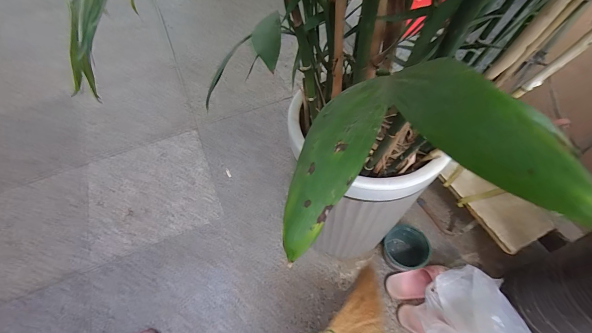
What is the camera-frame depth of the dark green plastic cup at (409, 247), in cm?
98.1
